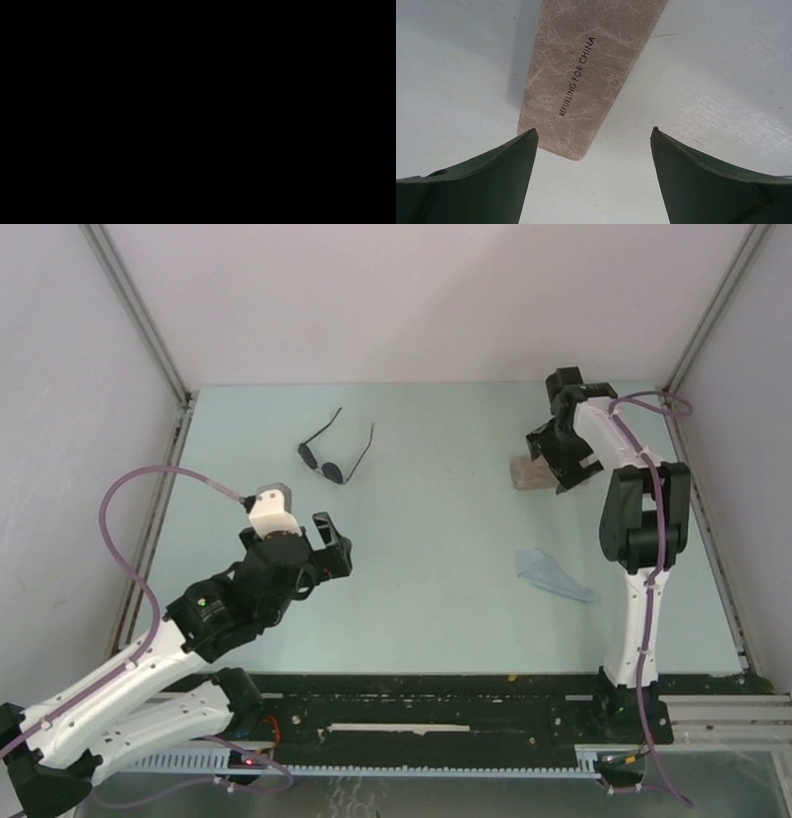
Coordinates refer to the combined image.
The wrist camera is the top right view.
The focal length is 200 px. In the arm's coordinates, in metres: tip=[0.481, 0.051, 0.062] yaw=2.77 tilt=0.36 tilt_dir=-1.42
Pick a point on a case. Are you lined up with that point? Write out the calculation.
Case: at (592, 70)
Where the gripper would land: (596, 126)
Offset right in the picture: about -0.003 m
Offset up in the picture: about 0.046 m
Picture right, in the arm's axes = (cos(yaw), sin(yaw)) = (cos(2.77), sin(2.77)) = (-0.932, 0.363)
Picture up, in the arm's axes = (-sin(yaw), cos(yaw)) = (-0.363, -0.932)
Move = offset right * picture right + offset up * picture up = -0.003 * (-0.932, 0.363) + 0.046 * (-0.363, -0.932) = (-0.014, -0.044) m
Goal = tip + move = (0.481, 0.051) + (-0.014, -0.044) = (0.467, 0.007) m
Distance to move = sqrt((-0.014)^2 + (-0.044)^2) = 0.046 m
Lined up (within 0.02 m)? 0.046 >= 0.02, so no
